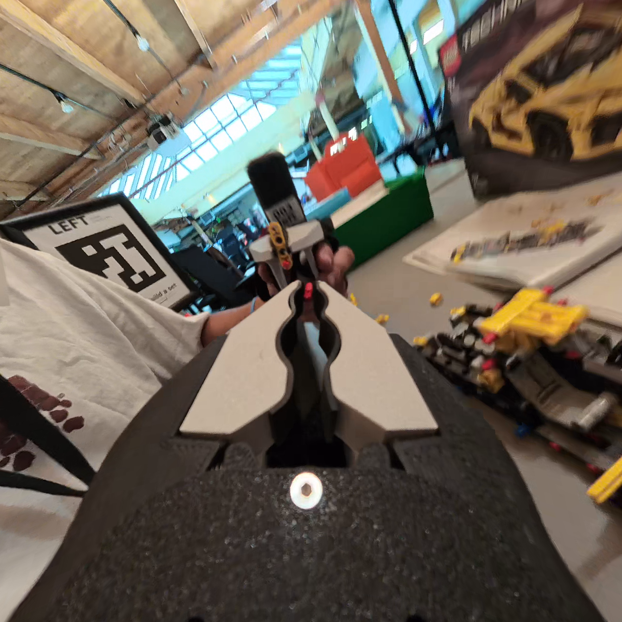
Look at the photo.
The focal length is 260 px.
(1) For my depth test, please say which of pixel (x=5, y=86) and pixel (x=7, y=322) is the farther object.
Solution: Pixel (x=5, y=86).
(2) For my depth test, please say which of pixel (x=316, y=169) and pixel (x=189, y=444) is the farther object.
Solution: Pixel (x=316, y=169).
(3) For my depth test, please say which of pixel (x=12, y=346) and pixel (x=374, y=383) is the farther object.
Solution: Pixel (x=12, y=346).
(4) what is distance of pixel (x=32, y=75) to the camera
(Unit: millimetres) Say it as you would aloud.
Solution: Two thousand eight hundred eighty-seven millimetres.
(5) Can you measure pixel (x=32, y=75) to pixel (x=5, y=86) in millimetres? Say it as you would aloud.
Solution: Two hundred eighty-nine millimetres.
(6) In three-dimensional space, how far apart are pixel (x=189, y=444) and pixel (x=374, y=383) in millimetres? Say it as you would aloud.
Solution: Fifty millimetres.
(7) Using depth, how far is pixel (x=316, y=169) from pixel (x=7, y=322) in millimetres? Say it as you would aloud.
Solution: One thousand four hundred nine millimetres.
